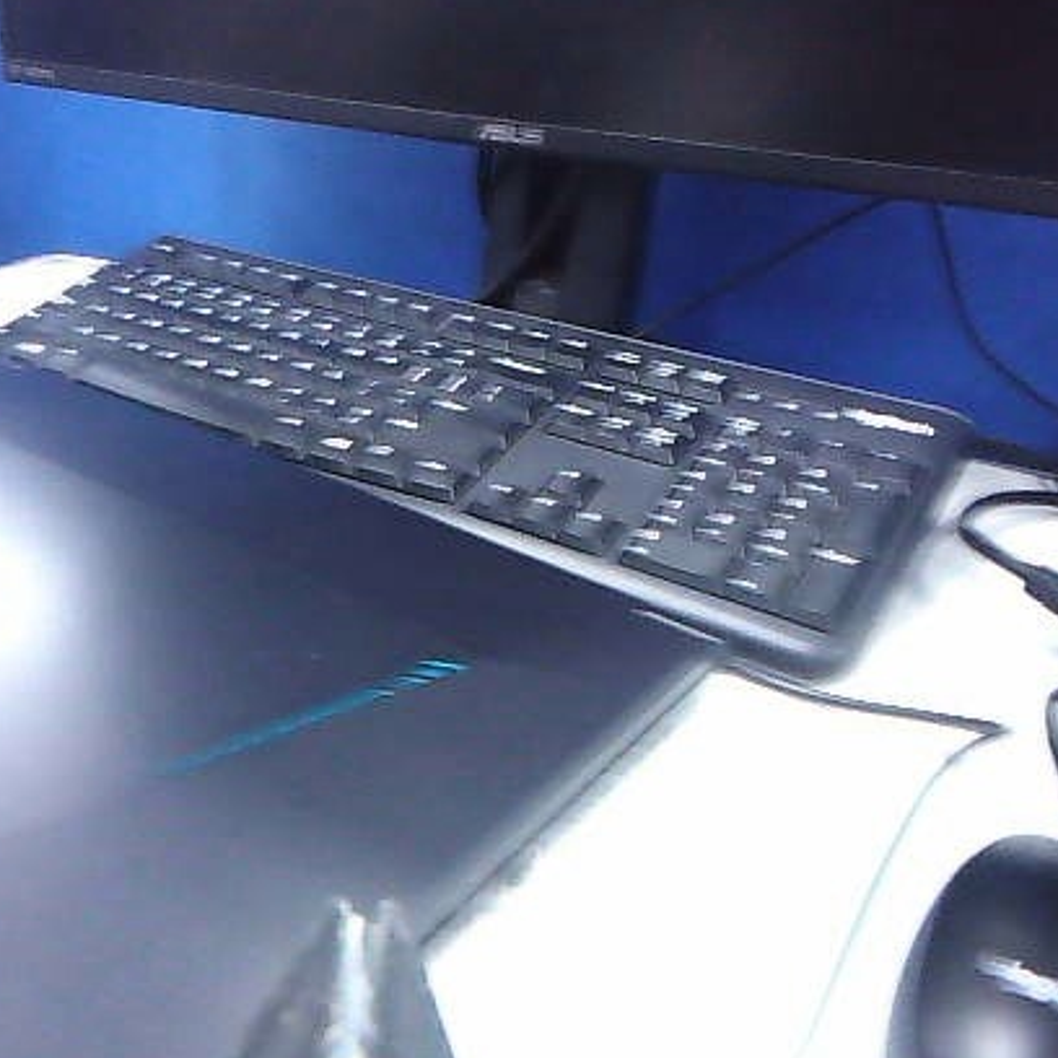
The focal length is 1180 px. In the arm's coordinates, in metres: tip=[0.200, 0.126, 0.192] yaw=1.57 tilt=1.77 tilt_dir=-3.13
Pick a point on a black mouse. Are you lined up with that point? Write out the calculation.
Black mouse: pixel (1041, 984)
Spot straight below the gripper: below the image
Gap right in the image ≈ 0.118 m
Gap up in the image ≈ 0.098 m
Image right, in the arm's axes = (cos(yaw), sin(yaw)) = (cos(1.57), sin(1.57)) = (0.001, 1.000)
Image up, in the arm's axes = (-sin(yaw), cos(yaw)) = (-1.000, 0.001)
Move = gap right * image right + gap up * image up = 0.118 * (0.001, 1.000) + 0.098 * (-1.000, 0.001) = (-0.098, 0.118) m
Goal = tip + move = (0.200, 0.126) + (-0.098, 0.118) = (0.102, 0.244) m
Distance to move = sqrt((-0.098)^2 + 0.118^2) = 0.153 m
Lined up (within 0.02 m)? 0.153 >= 0.02, so no
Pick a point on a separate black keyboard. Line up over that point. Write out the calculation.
Separate black keyboard: pixel (483, 416)
Spot straight below the gripper: below the image
Gap right in the image ≈ 0.011 m
Gap up in the image ≈ 0.381 m
Image right, in the arm's axes = (cos(yaw), sin(yaw)) = (cos(1.57), sin(1.57)) = (0.001, 1.000)
Image up, in the arm's axes = (-sin(yaw), cos(yaw)) = (-1.000, 0.001)
Move = gap right * image right + gap up * image up = 0.011 * (0.001, 1.000) + 0.381 * (-1.000, 0.001) = (-0.381, 0.011) m
Goal = tip + move = (0.200, 0.126) + (-0.381, 0.011) = (-0.181, 0.137) m
Distance to move = sqrt((-0.381)^2 + 0.011^2) = 0.381 m
Already lined up (within 0.02 m)? 0.381 >= 0.02, so no
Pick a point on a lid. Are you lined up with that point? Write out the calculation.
Lid: pixel (97, 727)
Spot straight below the gripper: below the image
Gap right in the image ≈ -0.079 m
Gap up in the image ≈ 0.168 m
Image right, in the arm's axes = (cos(yaw), sin(yaw)) = (cos(1.57), sin(1.57)) = (0.001, 1.000)
Image up, in the arm's axes = (-sin(yaw), cos(yaw)) = (-1.000, 0.001)
Move = gap right * image right + gap up * image up = -0.079 * (0.001, 1.000) + 0.168 * (-1.000, 0.001) = (-0.168, -0.079) m
Goal = tip + move = (0.200, 0.126) + (-0.168, -0.079) = (0.032, 0.047) m
Distance to move = sqrt((-0.168)^2 + (-0.079)^2) = 0.186 m
Lined up (within 0.02 m)? 0.186 >= 0.02, so no
